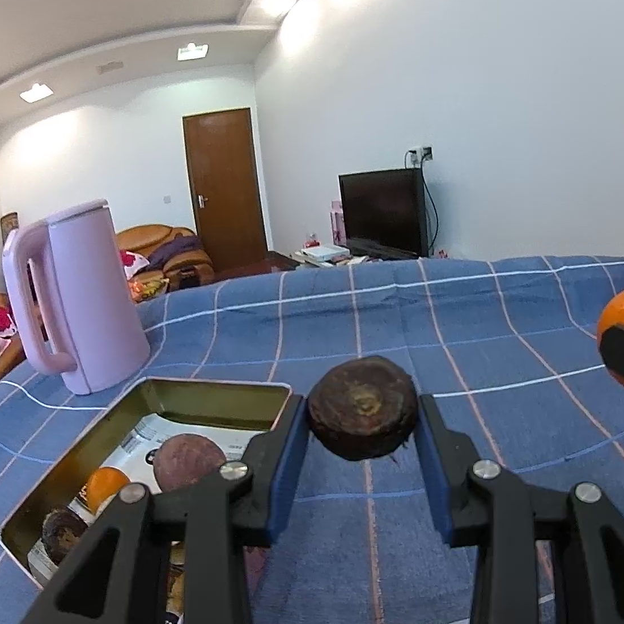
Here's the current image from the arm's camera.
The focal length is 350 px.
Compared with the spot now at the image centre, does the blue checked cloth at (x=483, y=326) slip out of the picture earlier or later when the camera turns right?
later
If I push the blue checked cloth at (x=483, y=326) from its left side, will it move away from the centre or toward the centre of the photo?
away from the centre
